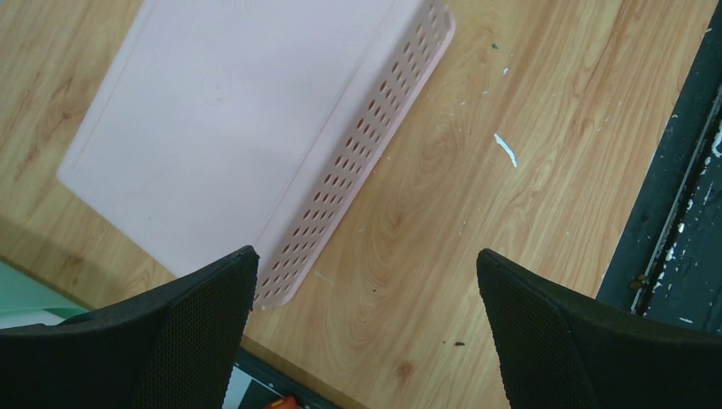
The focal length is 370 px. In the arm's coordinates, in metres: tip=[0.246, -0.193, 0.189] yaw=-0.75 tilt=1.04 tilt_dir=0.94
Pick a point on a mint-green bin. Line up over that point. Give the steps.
Mint-green bin: at (31, 304)
Spot straight below the gripper: (405, 260)
Error right in the image ≈ -0.294 m
Error up in the image ≈ -0.043 m
Image right, in the arm's axes = (cos(yaw), sin(yaw)) = (cos(-0.75), sin(-0.75)) = (0.732, -0.682)
Image up, in the arm's axes = (-sin(yaw), cos(yaw)) = (0.682, 0.732)
Move = error right × image right + error up × image up = -0.294 × (0.732, -0.682) + (-0.043) × (0.682, 0.732) = (-0.245, 0.169) m
New position = tip + move = (0.246, -0.193) + (-0.245, 0.169) = (0.001, -0.024) m
Length of the move = √((-0.245)² + 0.169²) = 0.298 m
Lined up before moving (within 0.02 m)? 0.298 ≥ 0.02, so no
